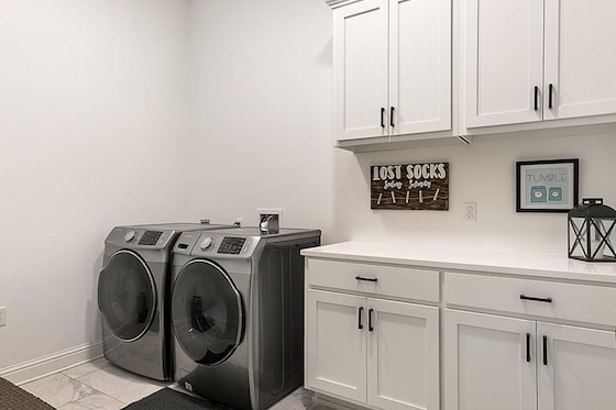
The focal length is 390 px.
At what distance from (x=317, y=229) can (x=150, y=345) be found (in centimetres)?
131

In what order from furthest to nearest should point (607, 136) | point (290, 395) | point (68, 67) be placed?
point (68, 67)
point (290, 395)
point (607, 136)

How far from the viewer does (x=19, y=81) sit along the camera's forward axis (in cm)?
250

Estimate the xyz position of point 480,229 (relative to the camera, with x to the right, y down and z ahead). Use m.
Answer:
(0.97, 0.14, 2.18)

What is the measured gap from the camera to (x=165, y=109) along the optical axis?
3397 millimetres

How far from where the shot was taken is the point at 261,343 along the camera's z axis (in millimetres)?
2131

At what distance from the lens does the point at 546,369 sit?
1.53m

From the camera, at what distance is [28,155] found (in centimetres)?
254

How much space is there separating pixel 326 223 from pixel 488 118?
1.30 m

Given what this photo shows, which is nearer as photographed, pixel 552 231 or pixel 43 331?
pixel 552 231

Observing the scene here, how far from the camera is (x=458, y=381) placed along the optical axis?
1.72 meters

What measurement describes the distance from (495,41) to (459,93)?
28 centimetres

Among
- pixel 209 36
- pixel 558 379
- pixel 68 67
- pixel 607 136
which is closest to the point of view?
pixel 558 379

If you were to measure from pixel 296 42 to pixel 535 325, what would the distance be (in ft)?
7.82

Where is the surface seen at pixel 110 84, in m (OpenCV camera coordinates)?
(-1.47, -0.90, 3.00)

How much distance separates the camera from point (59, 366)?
2675 millimetres

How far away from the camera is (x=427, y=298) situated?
70.7 inches

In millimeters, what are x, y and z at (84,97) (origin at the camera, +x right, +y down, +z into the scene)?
(-1576, -760, 2838)

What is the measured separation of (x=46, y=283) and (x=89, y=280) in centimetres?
28

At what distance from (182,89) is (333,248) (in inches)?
87.5

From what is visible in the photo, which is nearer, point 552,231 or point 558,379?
point 558,379

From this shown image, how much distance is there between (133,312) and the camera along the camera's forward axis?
8.40 ft

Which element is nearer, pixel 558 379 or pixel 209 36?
pixel 558 379
